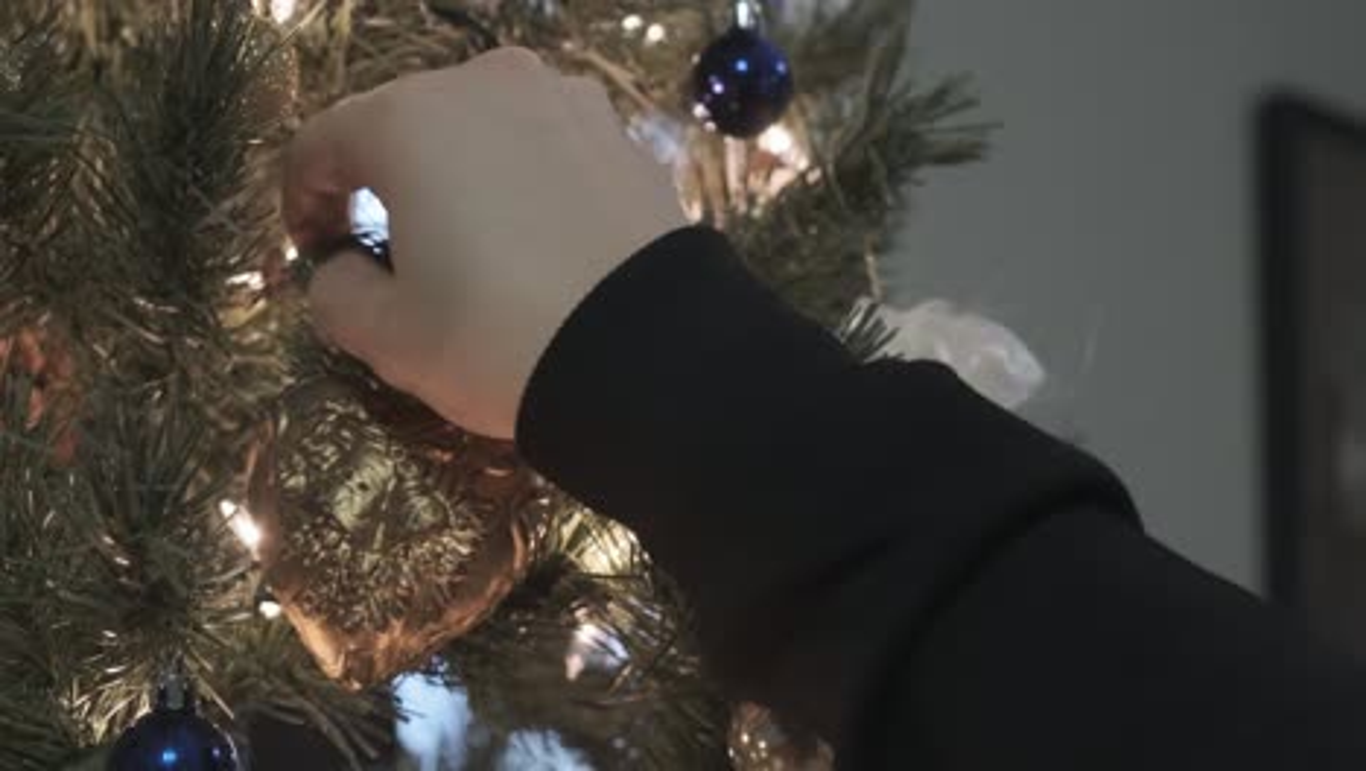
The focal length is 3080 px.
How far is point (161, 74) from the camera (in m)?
0.725
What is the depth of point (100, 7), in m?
0.800
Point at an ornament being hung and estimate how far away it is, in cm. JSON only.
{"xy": [383, 512], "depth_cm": 74.5}
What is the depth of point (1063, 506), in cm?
67.0
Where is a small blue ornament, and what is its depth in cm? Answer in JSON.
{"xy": [742, 80], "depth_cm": 86.7}
